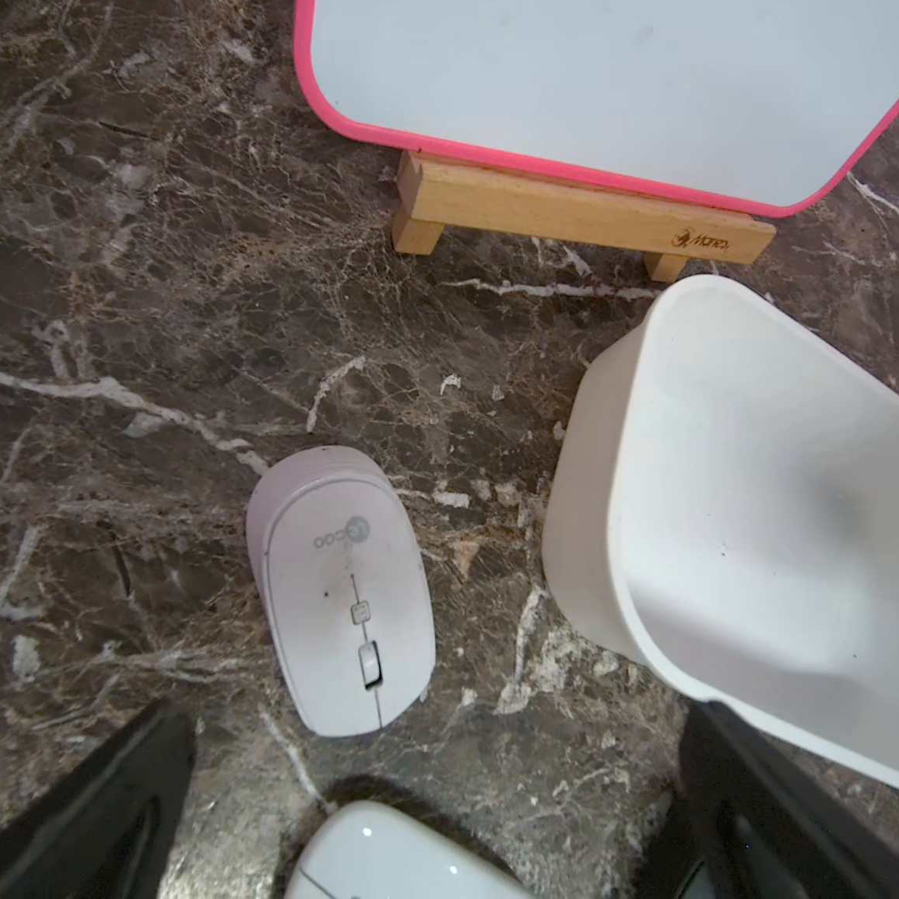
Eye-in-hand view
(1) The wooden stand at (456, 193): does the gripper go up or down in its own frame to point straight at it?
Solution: up
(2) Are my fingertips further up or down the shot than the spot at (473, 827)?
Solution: up
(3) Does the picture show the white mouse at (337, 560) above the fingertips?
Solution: yep
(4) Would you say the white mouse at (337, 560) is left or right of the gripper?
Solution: left
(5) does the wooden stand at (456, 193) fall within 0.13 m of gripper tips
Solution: nope
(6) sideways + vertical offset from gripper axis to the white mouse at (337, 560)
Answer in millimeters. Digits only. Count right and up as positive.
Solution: [-34, -30]
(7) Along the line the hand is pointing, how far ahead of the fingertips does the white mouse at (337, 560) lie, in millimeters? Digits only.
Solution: 79
